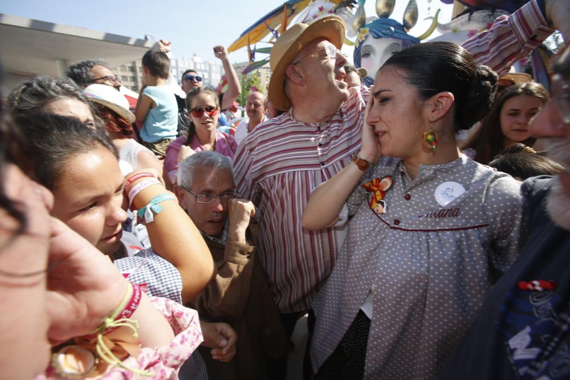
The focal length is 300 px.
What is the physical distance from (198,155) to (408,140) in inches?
52.3

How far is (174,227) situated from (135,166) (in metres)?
1.26

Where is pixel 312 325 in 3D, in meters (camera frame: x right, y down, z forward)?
(0.19, 0.95, 2.09)

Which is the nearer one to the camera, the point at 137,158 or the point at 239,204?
the point at 239,204

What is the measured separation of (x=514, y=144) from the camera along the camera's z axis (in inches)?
90.9

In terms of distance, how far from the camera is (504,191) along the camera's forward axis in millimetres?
1242

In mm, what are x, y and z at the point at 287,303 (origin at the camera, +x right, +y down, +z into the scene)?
(17, 776, 2037)

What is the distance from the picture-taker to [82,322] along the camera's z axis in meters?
0.64

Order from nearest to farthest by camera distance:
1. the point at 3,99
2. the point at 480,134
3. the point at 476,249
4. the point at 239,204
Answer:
the point at 3,99
the point at 476,249
the point at 239,204
the point at 480,134

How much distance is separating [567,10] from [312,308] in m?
2.23

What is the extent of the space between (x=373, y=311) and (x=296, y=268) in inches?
26.5

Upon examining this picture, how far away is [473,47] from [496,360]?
2120 millimetres

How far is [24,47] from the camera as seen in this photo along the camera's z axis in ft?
22.0

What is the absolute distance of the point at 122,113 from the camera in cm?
222

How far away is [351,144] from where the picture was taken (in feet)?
6.52

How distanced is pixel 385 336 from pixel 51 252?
1.32m

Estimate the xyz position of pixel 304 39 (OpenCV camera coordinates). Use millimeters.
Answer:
(130, -1023, 2035)

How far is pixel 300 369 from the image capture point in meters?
2.53

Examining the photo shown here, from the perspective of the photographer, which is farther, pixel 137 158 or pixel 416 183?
pixel 137 158

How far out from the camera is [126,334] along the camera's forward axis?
754 mm

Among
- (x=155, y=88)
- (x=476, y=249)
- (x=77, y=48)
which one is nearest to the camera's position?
(x=476, y=249)

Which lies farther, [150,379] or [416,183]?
[416,183]

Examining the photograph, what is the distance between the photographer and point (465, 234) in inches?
49.2
